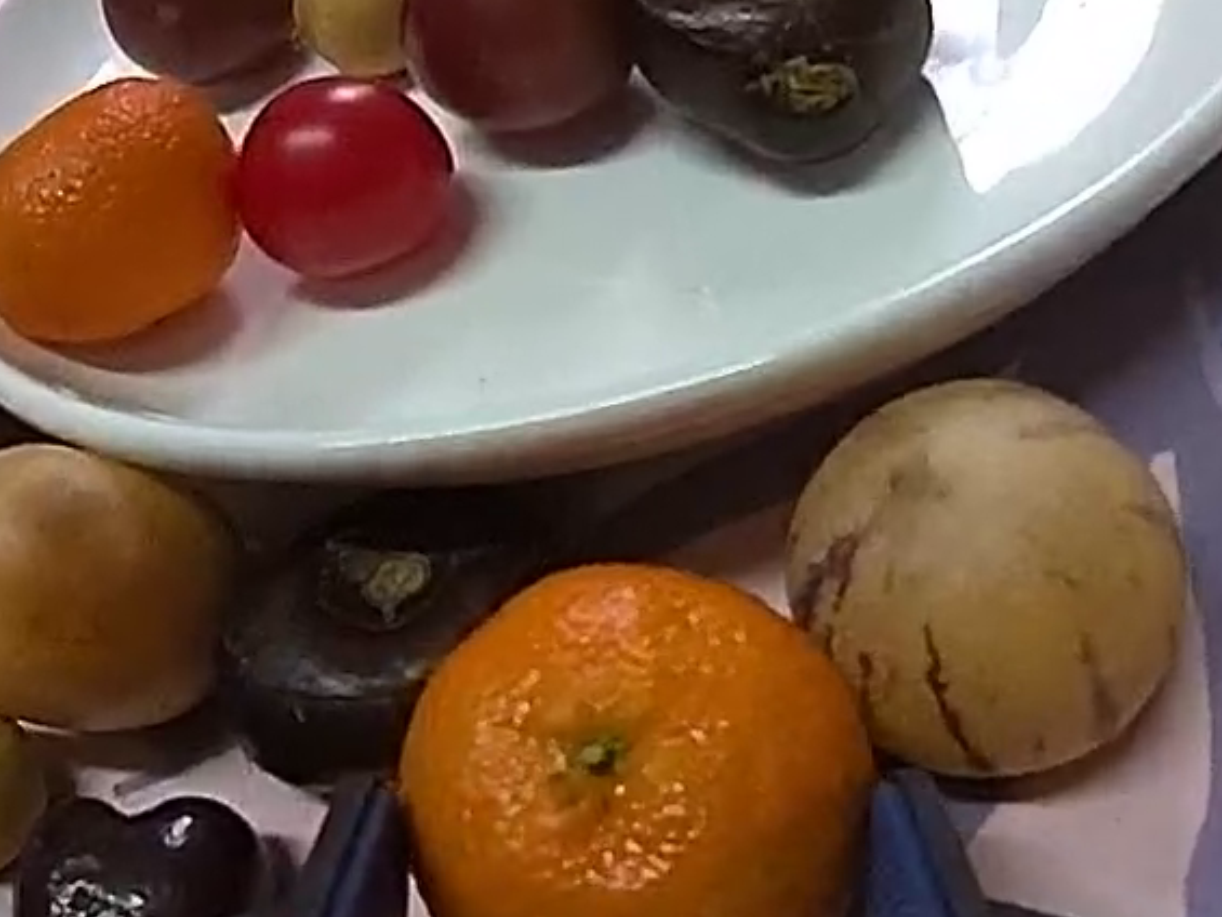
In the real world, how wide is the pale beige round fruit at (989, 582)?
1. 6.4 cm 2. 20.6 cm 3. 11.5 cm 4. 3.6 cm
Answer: 4. 3.6 cm
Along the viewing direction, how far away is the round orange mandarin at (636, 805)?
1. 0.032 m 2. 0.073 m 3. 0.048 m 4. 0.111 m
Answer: 4. 0.111 m
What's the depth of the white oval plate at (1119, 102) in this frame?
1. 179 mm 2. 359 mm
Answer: 1. 179 mm
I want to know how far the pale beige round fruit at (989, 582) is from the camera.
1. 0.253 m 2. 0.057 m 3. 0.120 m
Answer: 3. 0.120 m
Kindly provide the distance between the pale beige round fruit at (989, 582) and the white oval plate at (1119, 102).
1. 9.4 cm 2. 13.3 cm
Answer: 1. 9.4 cm
